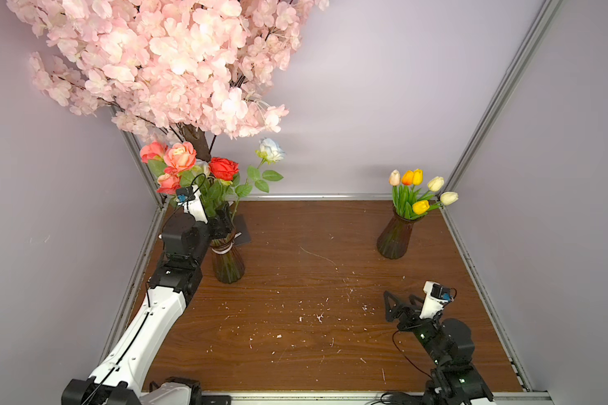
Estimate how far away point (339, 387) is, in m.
0.79
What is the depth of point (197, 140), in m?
0.79
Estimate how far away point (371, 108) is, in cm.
138.3
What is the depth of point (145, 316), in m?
0.49
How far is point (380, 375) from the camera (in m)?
0.80
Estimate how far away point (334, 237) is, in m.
1.10
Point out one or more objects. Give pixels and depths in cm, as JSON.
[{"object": "white tulip", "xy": [447, 197], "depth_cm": 83.1}]
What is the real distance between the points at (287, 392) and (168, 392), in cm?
32.2
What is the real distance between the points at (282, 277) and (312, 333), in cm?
20.4
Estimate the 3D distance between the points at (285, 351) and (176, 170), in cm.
57.1
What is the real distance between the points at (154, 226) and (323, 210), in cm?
68.7
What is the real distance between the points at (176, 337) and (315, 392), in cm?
42.4
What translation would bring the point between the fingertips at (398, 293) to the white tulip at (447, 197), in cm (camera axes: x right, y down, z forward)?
14.4, -26.6, 1.4
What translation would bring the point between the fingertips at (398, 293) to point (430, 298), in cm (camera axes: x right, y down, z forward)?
3.8, -1.3, -10.2
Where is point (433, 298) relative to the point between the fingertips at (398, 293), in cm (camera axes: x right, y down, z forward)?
4.2, -1.5, -10.9
